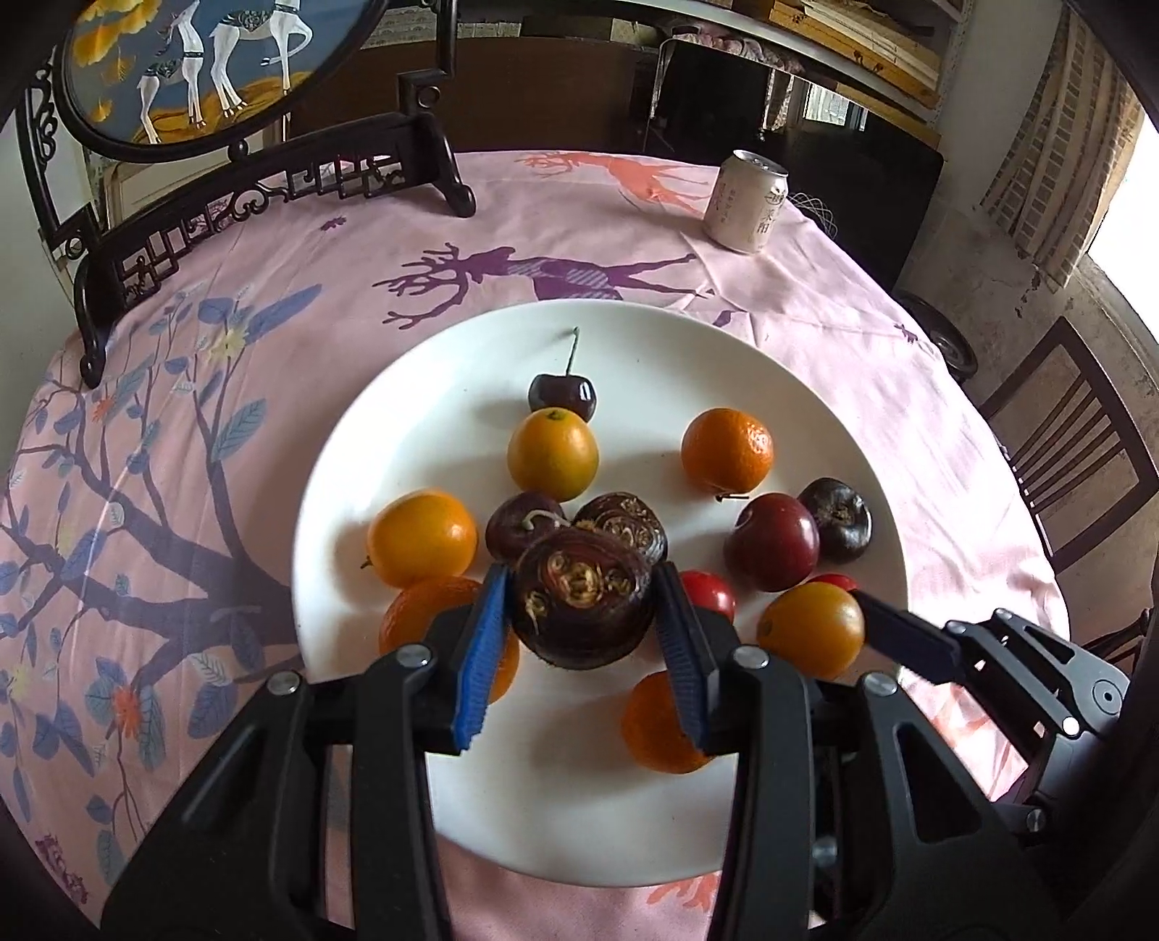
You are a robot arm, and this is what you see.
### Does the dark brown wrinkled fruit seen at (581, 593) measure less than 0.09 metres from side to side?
yep

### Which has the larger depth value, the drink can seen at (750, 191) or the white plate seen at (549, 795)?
the drink can

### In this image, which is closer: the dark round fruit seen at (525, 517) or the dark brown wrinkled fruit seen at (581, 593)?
the dark brown wrinkled fruit

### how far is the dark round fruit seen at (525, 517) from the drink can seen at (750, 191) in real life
33.8 centimetres

